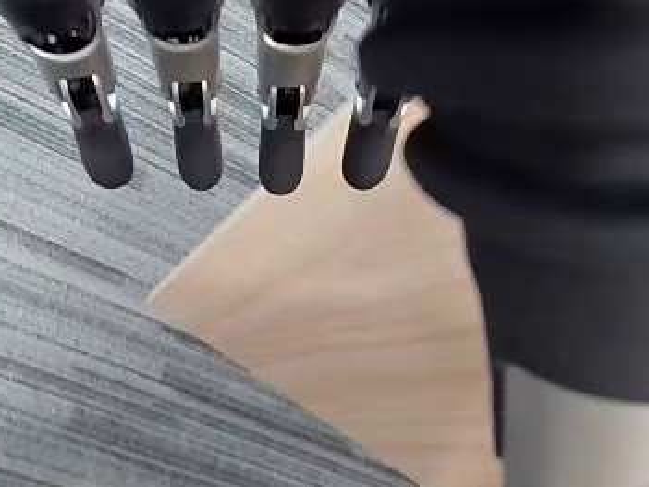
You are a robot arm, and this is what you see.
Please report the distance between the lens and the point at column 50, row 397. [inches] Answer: 20.2 inches
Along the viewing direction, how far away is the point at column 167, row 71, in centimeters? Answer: 14.0 centimeters
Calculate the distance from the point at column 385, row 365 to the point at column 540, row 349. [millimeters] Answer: 353 millimeters
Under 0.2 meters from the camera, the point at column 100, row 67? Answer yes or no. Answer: yes
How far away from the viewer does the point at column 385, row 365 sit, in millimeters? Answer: 402 millimeters
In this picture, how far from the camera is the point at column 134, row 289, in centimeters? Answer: 58.7 centimeters
